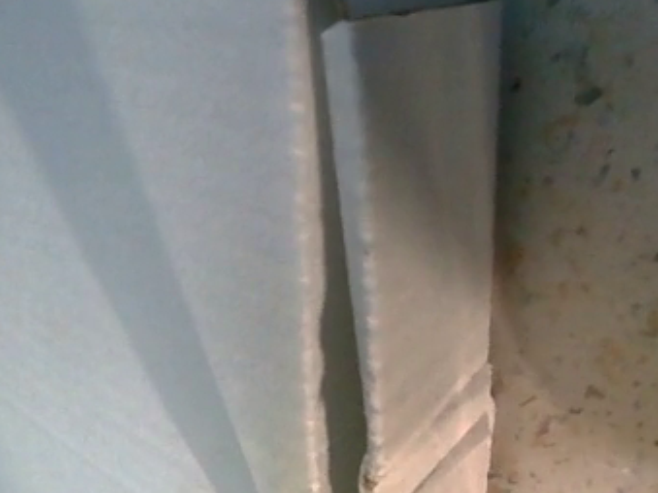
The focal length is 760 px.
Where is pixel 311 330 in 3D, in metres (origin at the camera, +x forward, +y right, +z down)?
(0.081, -0.002, 0.009)

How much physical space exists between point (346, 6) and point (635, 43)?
3.0cm

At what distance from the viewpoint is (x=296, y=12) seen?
0.227 feet

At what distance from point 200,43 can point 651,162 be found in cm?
4.8

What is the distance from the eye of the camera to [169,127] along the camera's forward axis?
0.288 feet

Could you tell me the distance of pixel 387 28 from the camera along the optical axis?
0.07 m

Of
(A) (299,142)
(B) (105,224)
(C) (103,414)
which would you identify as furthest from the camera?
(C) (103,414)

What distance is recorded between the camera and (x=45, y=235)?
0.12 meters

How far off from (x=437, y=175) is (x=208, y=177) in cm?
2.5

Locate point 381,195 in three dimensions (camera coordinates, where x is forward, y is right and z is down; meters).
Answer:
(0.075, 0.005, -0.005)

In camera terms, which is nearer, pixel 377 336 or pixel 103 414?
pixel 377 336

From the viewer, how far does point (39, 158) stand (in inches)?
4.49

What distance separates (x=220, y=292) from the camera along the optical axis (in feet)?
0.30

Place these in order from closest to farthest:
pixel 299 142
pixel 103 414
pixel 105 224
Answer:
pixel 299 142
pixel 105 224
pixel 103 414

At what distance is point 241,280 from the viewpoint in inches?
3.42

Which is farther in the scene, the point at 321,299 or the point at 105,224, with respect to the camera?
the point at 105,224

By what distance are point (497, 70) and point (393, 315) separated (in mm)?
30

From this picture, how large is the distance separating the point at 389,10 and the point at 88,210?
2.12 inches

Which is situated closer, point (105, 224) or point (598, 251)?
point (598, 251)

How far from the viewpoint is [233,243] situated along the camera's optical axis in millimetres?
86

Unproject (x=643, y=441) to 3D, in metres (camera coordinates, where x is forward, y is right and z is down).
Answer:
(0.086, 0.038, 0.023)

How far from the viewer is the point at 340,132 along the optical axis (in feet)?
0.24
